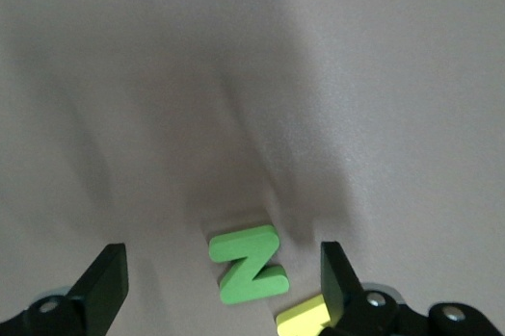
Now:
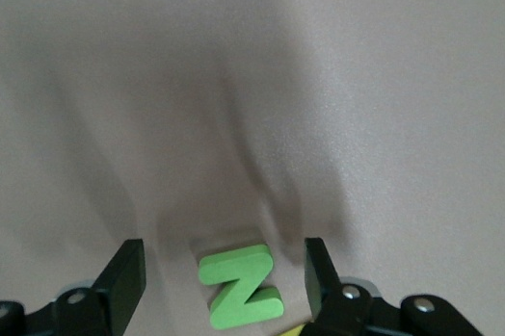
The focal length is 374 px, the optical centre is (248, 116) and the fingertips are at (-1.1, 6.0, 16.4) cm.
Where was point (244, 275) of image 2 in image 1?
[251, 253]
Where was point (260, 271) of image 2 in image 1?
[267, 250]
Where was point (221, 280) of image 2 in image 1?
[230, 258]
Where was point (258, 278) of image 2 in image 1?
[265, 256]
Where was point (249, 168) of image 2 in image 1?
[255, 153]
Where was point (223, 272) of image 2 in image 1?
[231, 251]
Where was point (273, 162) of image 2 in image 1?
[279, 147]
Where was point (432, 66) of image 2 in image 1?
[431, 56]
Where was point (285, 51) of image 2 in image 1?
[291, 42]
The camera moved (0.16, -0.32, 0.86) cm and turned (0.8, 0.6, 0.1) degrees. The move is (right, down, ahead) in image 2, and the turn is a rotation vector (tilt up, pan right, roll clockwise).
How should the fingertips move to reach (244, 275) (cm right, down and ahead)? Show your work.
Same point in image 1: (251, 253)
Lens distortion: small
Corrected for the turn = (251, 253) rotated by (-0.8, -0.6, -0.1) degrees = (247, 259)
Disparity in y = 259 - 275 = -16 px
Pixels from centre = 259 - 116 = 143 px
Depth = (focal length * move down - pixels from centre * move ahead) / disparity = (374 * (-0.32) - 143 * 0.86) / (-16) = (-119.68 - 122.98) / (-16) = -242.66 / (-16) = 15.2 cm
Right of the camera = (x - centre x) * depth / focal length = (244 - 248) * 15.2 / 374 = -0.2 cm
Down from the camera = (y - centre y) * depth / focal length = (275 - 116) * 15.2 / 374 = 6.5 cm
From the fingertips = (right, down, depth) - fingertips = (-0.2, 6.5, 15.2) - (-1.1, 6.0, 16.4) = (0.9, 0.5, -1.2) cm
Between the fingers? yes
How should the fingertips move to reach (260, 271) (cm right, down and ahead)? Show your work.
Same point in image 1: (267, 250)
Lens distortion: small
Corrected for the turn = (267, 250) rotated by (-0.8, -0.6, -0.1) degrees = (263, 256)
Disparity in y = 256 - 271 = -15 px
Pixels from centre = 256 - 116 = 140 px
Depth = (focal length * move down - pixels from centre * move ahead) / disparity = (374 * (-0.32) - 140 * 0.86) / (-15) = (-119.68 - 120.4) / (-15) = -240.08 / (-15) = 16.0 cm
Right of the camera = (x - centre x) * depth / focal length = (260 - 248) * 16.0 / 374 = 0.5 cm
Down from the camera = (y - centre y) * depth / focal length = (271 - 116) * 16.0 / 374 = 6.6 cm
From the fingertips = (right, down, depth) - fingertips = (0.5, 6.6, 16.0) - (-1.1, 6.0, 16.4) = (1.6, 0.6, -0.4) cm
Between the fingers? yes
